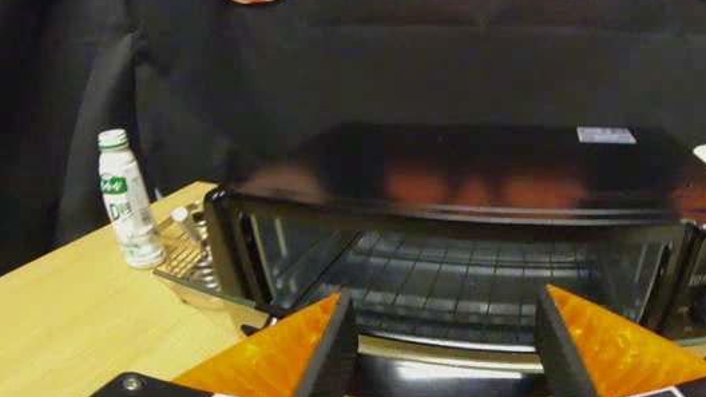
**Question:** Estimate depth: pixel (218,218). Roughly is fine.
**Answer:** 251 millimetres

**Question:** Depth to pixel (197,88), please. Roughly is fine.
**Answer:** 857 millimetres

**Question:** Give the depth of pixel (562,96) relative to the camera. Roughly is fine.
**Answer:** 562 millimetres

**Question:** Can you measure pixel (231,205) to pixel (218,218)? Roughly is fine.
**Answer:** 14 millimetres

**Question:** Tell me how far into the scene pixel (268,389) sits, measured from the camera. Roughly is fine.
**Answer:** 102 millimetres

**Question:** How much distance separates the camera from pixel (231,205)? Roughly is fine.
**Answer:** 247 millimetres

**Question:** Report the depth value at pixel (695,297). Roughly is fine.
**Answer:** 160 millimetres

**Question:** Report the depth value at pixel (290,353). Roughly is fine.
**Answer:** 122 millimetres

